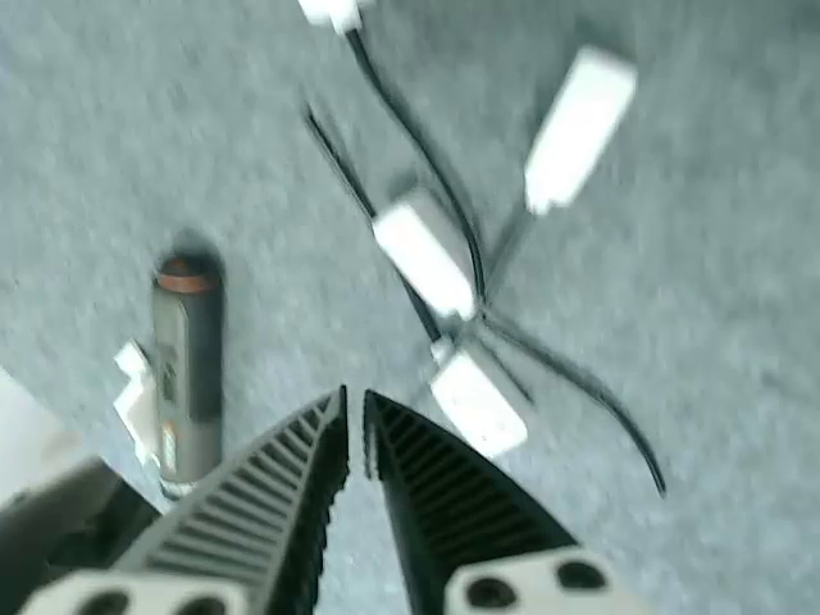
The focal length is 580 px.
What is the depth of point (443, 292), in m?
0.248
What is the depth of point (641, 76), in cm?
21.3
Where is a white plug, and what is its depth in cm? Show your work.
Location: (591, 105)
Opposite edges: (545, 120), (602, 149)
Size in pixels = sqrt((602 - 545)^2 + (149 - 120)^2) = 64 px
True size ≈ 2.3 cm
Distance = focal length * true size / size in pixels = 580 * 2.3 / 64 = 20.8 cm
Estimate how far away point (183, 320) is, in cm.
31.0
